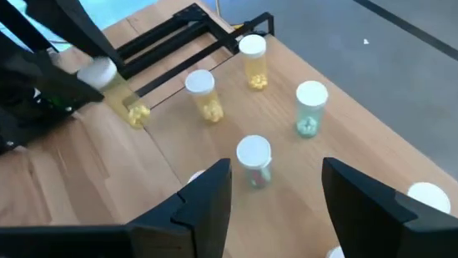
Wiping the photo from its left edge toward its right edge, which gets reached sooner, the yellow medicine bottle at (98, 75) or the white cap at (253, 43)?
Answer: the yellow medicine bottle
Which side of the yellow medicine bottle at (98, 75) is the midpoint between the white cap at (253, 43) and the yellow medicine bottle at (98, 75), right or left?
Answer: right
